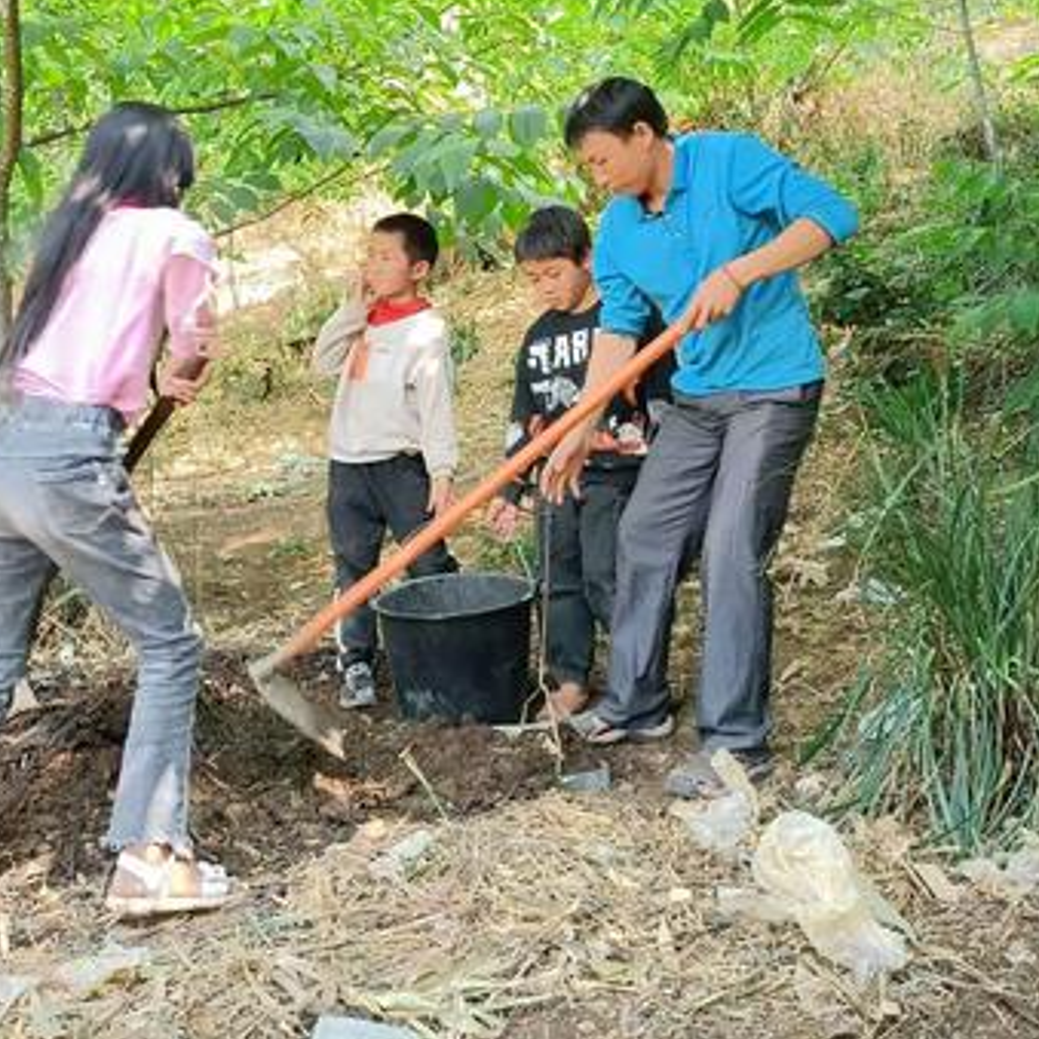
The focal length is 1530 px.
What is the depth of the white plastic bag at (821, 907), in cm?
280.5
